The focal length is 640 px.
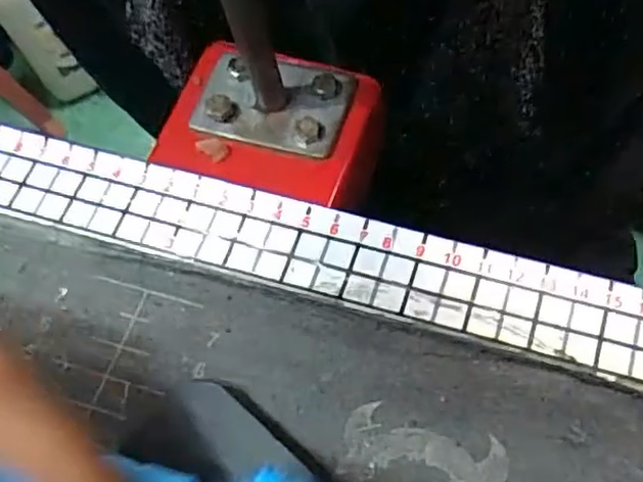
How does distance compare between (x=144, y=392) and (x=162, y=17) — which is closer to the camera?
(x=144, y=392)

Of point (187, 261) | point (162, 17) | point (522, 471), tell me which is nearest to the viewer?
point (522, 471)

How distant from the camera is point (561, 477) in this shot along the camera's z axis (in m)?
0.17

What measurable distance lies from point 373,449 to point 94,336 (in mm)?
95

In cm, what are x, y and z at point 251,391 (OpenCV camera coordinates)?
(-2.1, 4.5, 19.2)

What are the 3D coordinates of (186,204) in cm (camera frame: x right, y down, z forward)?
(-4.5, -1.2, 22.5)

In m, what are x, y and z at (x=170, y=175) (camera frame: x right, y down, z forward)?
(-0.051, -0.022, 0.231)

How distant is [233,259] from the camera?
0.21 metres

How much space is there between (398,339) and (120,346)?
8.7 cm

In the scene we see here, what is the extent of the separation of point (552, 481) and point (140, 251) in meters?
0.15

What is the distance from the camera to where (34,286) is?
0.717 ft

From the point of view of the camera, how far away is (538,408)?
17.7cm

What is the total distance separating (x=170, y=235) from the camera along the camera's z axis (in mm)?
221

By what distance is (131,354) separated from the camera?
0.20 m

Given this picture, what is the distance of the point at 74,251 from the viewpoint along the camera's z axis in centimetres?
22.2

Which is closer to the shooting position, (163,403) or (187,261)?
(163,403)

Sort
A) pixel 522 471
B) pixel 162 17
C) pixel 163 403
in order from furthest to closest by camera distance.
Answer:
pixel 162 17 > pixel 163 403 > pixel 522 471

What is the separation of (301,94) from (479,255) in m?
0.11

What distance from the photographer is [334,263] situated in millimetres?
209

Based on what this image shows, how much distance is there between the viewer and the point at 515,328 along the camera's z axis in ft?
0.62

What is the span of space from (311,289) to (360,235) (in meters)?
0.02

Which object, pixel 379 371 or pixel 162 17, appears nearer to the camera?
pixel 379 371

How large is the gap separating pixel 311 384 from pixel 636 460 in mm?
95
